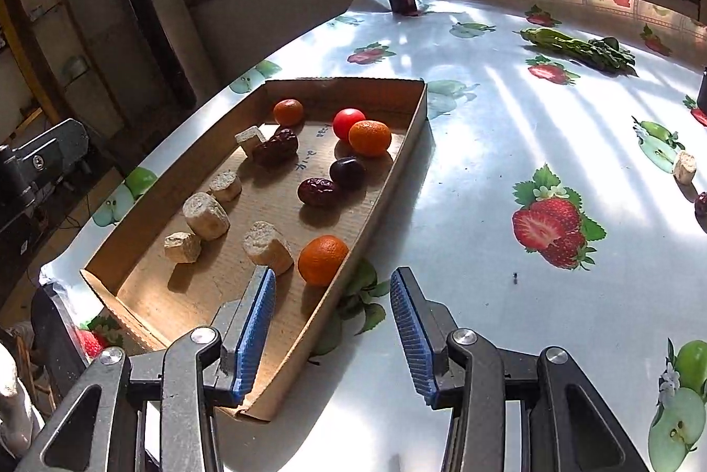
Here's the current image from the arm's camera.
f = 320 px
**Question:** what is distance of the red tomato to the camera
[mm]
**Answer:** Maybe 280 millimetres.

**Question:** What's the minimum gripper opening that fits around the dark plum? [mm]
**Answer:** About 25 millimetres.

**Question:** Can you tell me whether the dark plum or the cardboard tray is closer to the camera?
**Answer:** Closer: the cardboard tray

